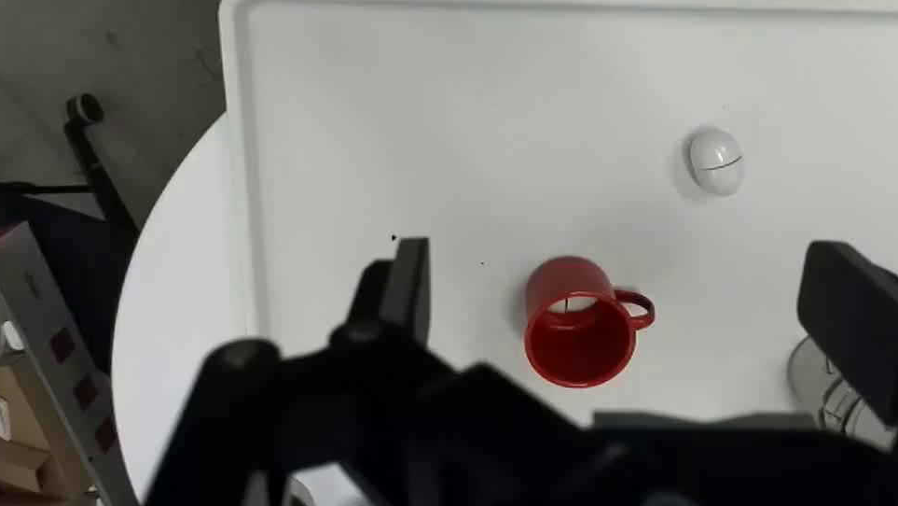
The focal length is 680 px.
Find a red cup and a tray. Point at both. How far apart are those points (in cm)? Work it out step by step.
Red cup: at (573, 280), depth ~ 60.2 cm
Tray: at (618, 257), depth ~ 62.9 cm
Offset in the image plane ~ 4.9 cm
Depth offset = 62.9 - 60.2 = 2.7 cm
Total distance = sqrt(offset in the image plane**2 + depth offset**2) = sqrt(4.9**2 + 2.7**2) = 5.6 cm
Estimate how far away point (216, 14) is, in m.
1.474
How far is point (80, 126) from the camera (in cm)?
149.4
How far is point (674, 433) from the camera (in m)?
0.097
